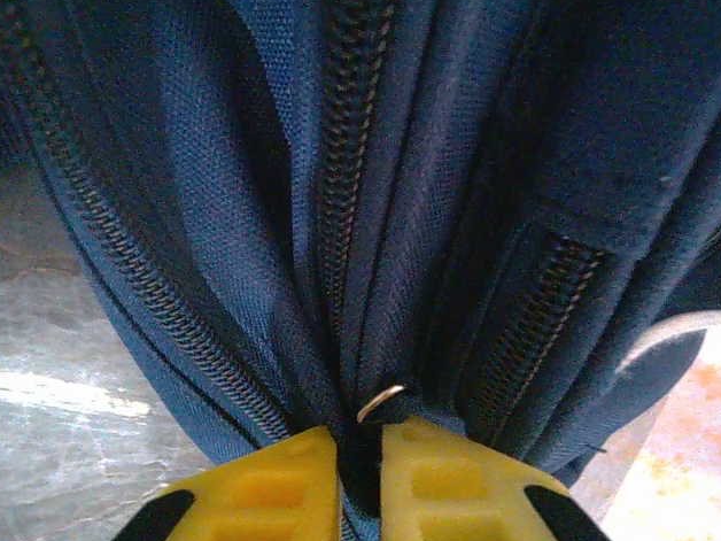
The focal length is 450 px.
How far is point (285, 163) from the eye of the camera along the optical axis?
0.281 feet

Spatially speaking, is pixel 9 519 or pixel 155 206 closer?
pixel 155 206

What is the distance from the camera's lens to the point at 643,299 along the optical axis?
0.069 metres

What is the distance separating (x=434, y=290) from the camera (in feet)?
0.278

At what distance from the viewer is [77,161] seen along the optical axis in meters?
0.071

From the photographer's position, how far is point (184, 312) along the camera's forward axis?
3.23 inches

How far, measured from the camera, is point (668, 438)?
0.607m

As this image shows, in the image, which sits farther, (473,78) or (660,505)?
(660,505)

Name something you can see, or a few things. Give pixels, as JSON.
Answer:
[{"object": "small metal ring", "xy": [382, 399]}]

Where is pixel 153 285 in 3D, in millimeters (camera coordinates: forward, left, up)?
(80, 37, -3)

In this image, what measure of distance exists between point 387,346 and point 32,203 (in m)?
0.085

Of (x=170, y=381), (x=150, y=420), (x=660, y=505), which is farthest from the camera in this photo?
(x=660, y=505)

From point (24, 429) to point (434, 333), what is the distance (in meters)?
0.106

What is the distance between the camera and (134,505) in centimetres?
14.1

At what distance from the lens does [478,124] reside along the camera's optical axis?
0.234 ft

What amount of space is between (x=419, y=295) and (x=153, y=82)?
0.059m

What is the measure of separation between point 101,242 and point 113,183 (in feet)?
0.035

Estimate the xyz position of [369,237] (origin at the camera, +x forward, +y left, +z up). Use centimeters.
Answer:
(7.2, -0.1, 0.5)
